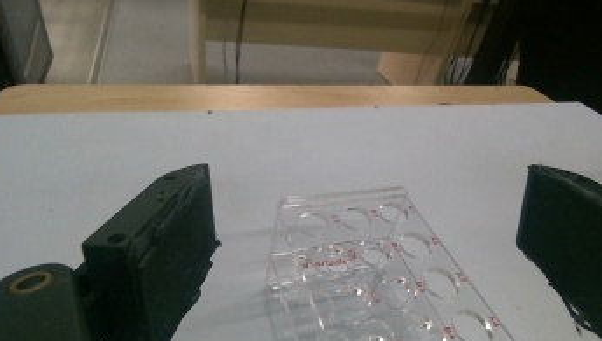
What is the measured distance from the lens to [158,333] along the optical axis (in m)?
0.072

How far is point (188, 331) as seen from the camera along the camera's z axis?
0.695 feet

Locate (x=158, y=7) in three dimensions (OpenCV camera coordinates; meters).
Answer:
(-1.057, -1.212, 2.923)

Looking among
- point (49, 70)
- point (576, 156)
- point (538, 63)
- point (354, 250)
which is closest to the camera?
point (354, 250)

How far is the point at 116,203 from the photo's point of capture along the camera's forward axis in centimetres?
28.1

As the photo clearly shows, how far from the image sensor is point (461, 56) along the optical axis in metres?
1.821

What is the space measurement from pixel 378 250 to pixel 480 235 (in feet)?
0.549

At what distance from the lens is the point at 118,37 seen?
234.6 cm

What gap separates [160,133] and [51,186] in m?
0.100

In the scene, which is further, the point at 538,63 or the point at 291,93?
the point at 538,63

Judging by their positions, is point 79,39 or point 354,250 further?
point 79,39

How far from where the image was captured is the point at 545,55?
4.338 ft

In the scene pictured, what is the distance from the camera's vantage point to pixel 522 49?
1.424 m

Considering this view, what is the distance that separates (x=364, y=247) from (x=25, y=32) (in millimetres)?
1739

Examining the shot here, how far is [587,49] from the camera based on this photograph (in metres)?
1.162

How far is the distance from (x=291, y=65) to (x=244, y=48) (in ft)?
1.167

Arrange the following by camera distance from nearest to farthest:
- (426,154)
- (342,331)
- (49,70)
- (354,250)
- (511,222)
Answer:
(342,331)
(354,250)
(511,222)
(426,154)
(49,70)

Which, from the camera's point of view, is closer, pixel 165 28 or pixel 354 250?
pixel 354 250

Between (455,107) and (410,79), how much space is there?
1.565m

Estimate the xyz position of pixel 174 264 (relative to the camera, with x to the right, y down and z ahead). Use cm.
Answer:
(-2.5, 1.9, 7.7)

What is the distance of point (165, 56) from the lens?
221.6cm

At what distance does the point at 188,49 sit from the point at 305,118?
2.148 meters

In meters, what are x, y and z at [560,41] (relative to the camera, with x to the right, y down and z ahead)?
(0.899, -0.448, 1.254)
